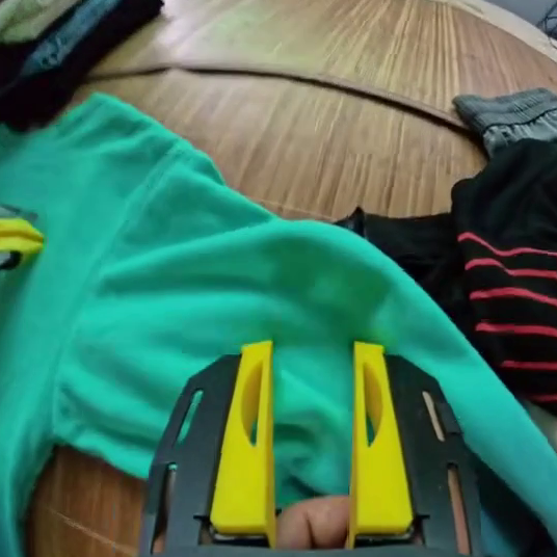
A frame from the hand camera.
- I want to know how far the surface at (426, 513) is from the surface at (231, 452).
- approx. 53mm
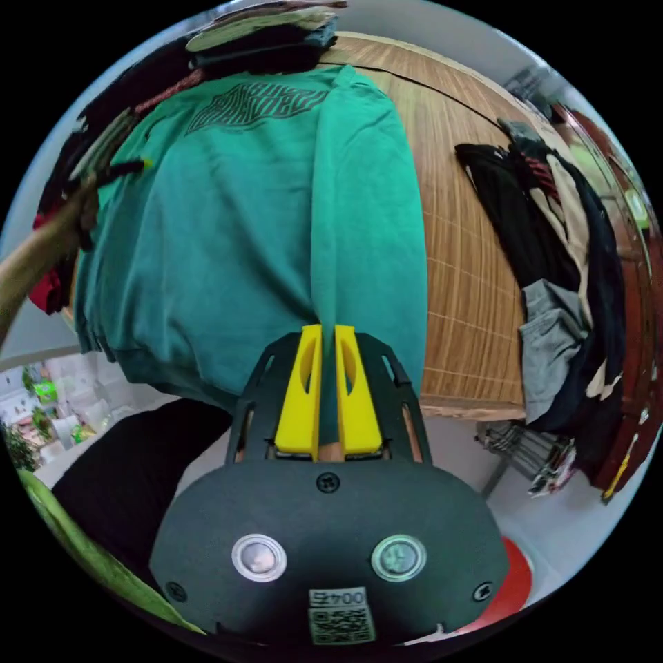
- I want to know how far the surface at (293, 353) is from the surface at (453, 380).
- approx. 213mm
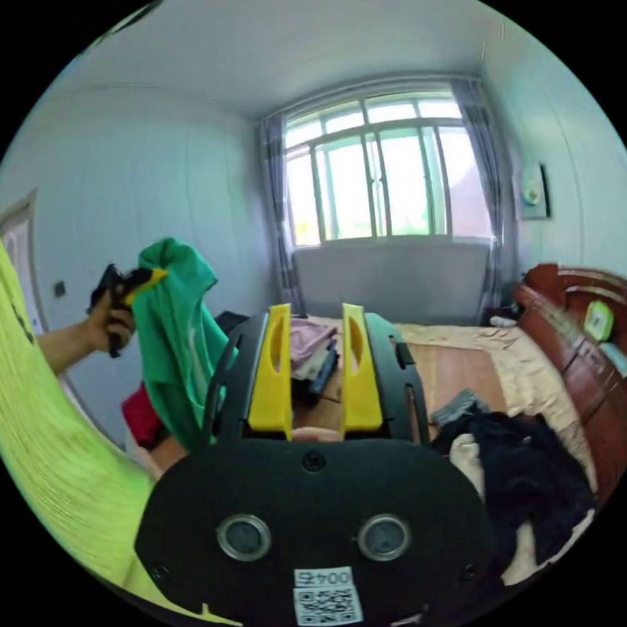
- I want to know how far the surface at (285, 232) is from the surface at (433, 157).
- approx. 1816mm
